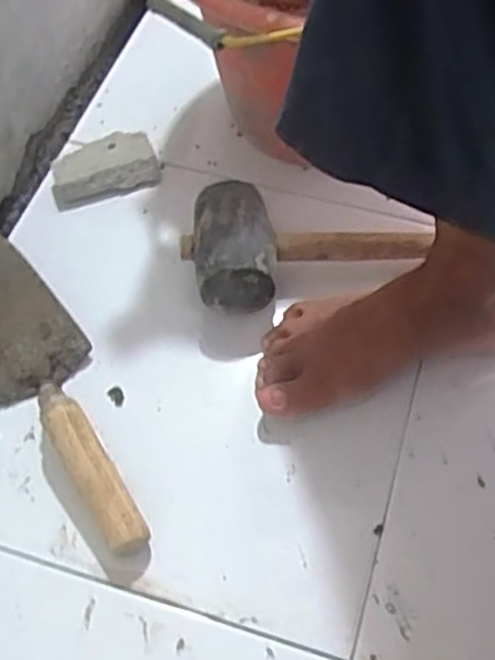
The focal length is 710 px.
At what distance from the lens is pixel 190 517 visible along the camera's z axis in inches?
21.41

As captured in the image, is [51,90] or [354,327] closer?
[354,327]

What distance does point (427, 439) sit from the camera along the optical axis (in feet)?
1.88

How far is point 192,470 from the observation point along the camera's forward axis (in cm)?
56.6

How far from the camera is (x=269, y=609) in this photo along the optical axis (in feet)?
1.66

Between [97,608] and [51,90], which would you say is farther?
[51,90]

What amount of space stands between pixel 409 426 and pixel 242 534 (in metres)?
0.16

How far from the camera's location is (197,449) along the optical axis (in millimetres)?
576

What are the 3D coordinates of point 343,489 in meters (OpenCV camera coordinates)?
(0.076, 0.126, 0.554)

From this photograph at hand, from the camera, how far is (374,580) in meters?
0.51

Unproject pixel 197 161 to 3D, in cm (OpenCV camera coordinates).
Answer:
(-5.1, -17.3, 74.5)

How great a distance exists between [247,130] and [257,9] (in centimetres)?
16.2

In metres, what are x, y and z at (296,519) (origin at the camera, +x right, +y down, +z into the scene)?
(0.038, 0.146, 0.542)

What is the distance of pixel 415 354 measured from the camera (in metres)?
0.56

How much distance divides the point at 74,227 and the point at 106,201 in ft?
0.13

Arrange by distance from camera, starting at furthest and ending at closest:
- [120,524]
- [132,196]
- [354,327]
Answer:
[132,196], [354,327], [120,524]

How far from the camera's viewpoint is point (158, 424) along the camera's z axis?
587 mm

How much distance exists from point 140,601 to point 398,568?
0.627ft

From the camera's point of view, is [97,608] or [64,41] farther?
[64,41]

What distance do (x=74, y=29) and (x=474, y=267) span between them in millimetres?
528

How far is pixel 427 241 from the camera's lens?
25.25 inches

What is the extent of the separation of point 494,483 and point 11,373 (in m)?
0.40

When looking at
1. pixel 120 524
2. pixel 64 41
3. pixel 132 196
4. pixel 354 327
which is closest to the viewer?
pixel 120 524
